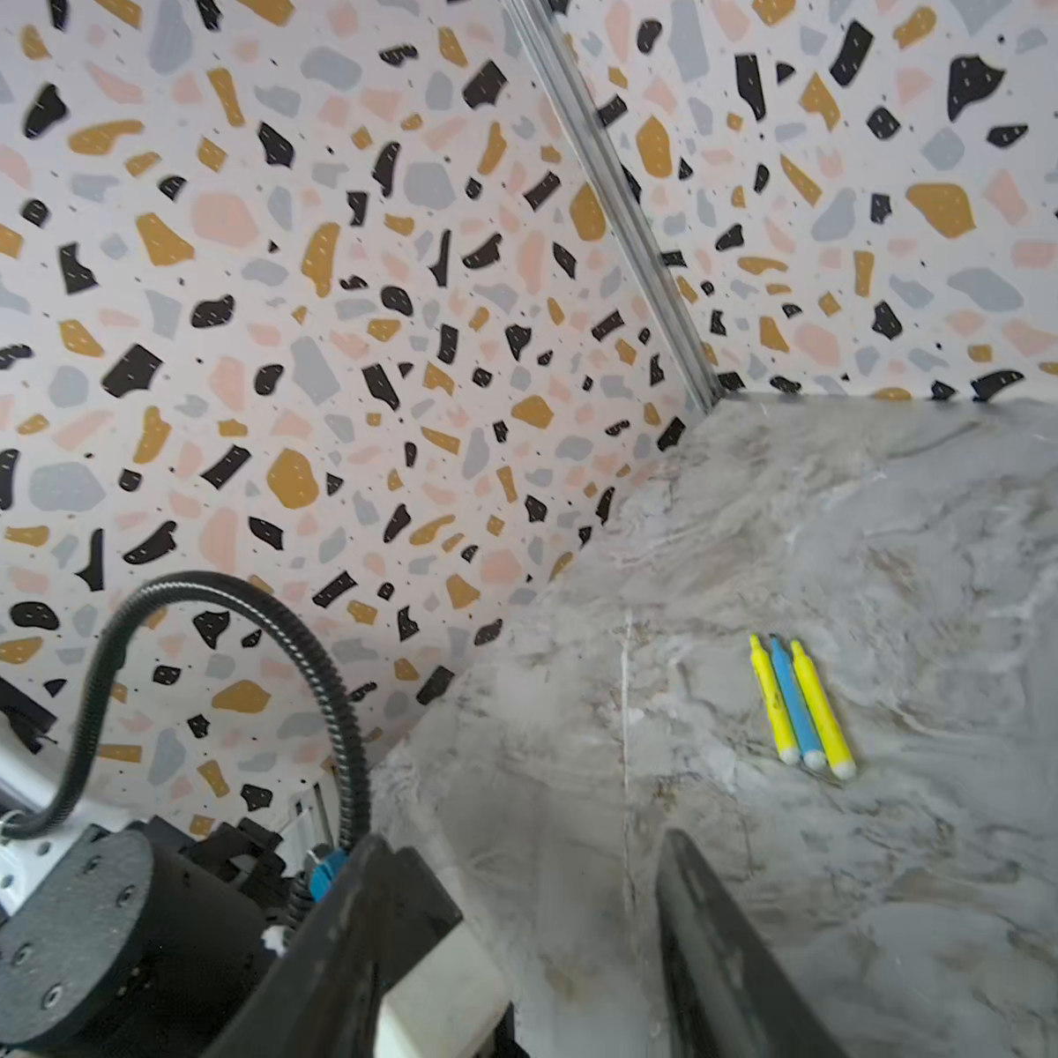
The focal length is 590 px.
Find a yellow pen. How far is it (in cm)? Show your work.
Location: (827, 725)
Endpoints: (791, 642), (848, 779)
Span in the image = √((848 − 791)² + (779 − 642)²) = 148 px
Physical span ≈ 11.3 cm
Distance from the camera = focal length × physical span / span in the image = 590 × 11.3 / 148 = 45.0 cm
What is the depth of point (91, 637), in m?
0.64
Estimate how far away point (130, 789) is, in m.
0.68
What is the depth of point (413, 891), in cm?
15.9
